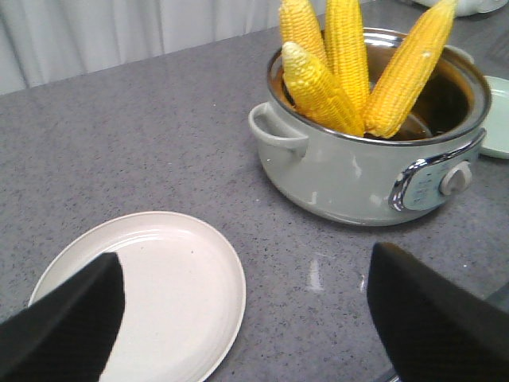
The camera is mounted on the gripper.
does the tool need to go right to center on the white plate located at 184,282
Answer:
no
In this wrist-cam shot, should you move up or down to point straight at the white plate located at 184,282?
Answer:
down
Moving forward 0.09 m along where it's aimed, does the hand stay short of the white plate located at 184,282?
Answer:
yes
